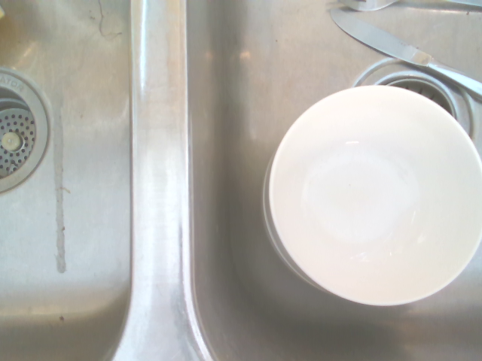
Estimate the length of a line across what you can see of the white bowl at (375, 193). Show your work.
True span ≈ 14.8 cm
Edge pixels: (375, 86), (375, 304)
Span in the image = 304 - 86 = 218 px
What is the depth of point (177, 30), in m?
0.223
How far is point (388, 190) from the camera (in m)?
0.350
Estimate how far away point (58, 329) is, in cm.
39.0
